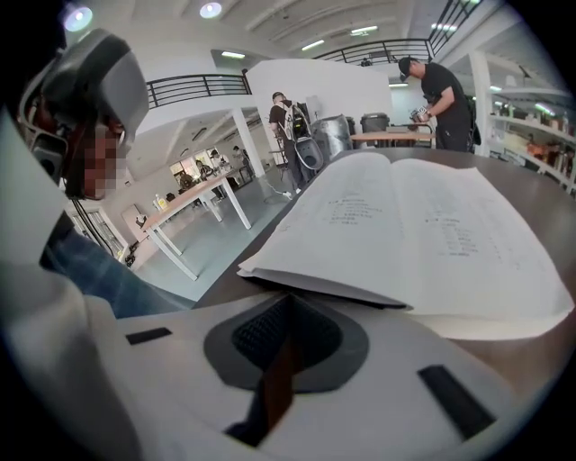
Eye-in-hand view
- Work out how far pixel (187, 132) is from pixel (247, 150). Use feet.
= 8.0
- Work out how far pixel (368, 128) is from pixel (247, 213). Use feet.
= 9.1
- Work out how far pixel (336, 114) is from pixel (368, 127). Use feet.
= 4.1
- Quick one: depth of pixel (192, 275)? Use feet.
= 4.1
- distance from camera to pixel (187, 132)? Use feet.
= 11.7
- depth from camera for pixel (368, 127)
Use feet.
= 6.6
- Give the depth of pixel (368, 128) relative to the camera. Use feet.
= 6.6
